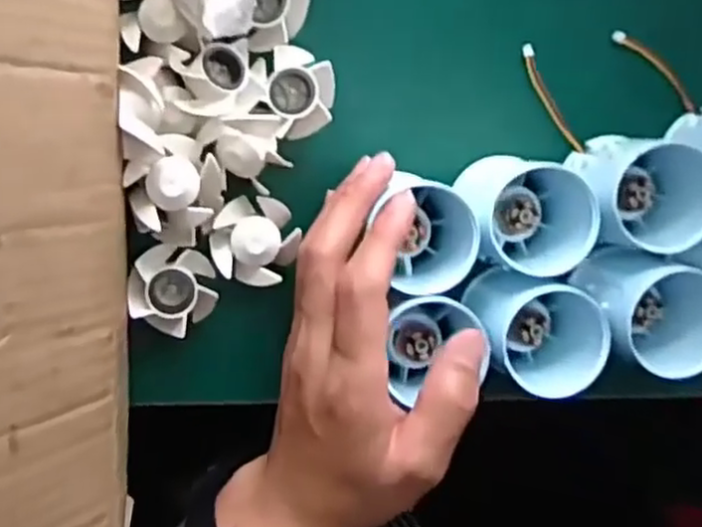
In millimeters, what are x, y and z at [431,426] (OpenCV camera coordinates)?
(32, 68, 320)

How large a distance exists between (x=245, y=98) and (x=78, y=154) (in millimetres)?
91

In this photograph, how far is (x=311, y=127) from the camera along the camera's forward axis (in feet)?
1.15

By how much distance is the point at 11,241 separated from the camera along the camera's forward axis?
0.25 metres

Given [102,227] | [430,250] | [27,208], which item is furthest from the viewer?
[430,250]

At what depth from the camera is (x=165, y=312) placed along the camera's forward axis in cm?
35.6

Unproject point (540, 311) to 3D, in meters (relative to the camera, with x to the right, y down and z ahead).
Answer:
(0.090, 0.022, 0.375)

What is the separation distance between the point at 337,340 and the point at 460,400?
58 millimetres

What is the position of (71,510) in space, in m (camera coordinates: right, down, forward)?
(-0.115, 0.101, 0.291)

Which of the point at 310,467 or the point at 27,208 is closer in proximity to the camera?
the point at 27,208

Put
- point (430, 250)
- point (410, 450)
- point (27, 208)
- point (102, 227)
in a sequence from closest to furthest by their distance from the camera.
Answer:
point (27, 208)
point (102, 227)
point (410, 450)
point (430, 250)

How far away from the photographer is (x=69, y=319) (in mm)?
278

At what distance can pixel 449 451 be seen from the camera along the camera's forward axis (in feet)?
1.05

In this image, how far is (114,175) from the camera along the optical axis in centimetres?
29.7

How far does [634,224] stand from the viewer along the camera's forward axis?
15.53 inches

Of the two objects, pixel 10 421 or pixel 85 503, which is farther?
pixel 85 503

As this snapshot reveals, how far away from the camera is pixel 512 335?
37.4 centimetres

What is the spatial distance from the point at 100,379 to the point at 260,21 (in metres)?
0.18

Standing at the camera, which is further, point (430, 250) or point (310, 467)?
point (430, 250)

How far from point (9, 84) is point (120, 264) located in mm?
96

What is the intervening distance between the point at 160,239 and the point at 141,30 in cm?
10.2

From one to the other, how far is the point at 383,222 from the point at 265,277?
7.6 centimetres

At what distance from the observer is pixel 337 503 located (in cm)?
33.4
